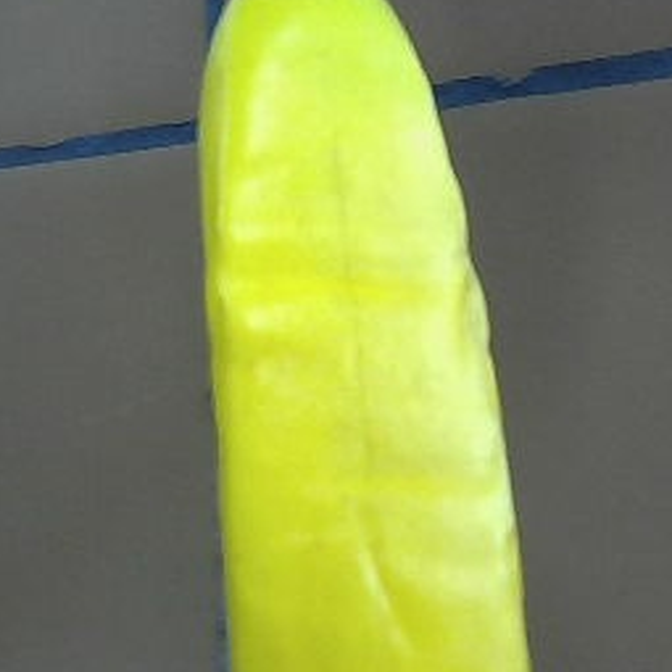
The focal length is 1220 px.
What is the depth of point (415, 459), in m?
0.124
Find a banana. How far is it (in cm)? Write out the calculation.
Location: (370, 544)
Opposite edges: (216, 412), (493, 379)
Span in pixels = sqrt((493 - 216)**2 + (412 - 379)**2) = 279 px
Real span ~ 3.0 cm
Depth = focal length * real span / span in pixels = 1220 * 3.0 / 279 = 13.1 cm
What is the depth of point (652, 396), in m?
0.391
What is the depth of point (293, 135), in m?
0.133
